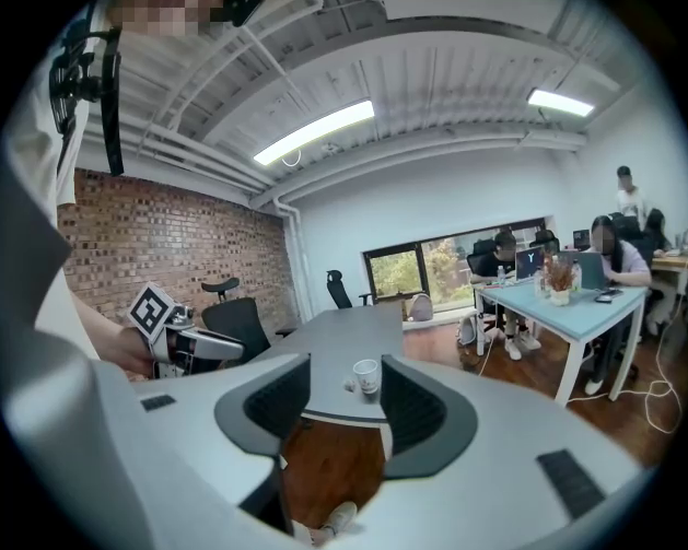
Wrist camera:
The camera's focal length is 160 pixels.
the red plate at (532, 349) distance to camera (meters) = no red plate in this image
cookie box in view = false
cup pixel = (366, 376)
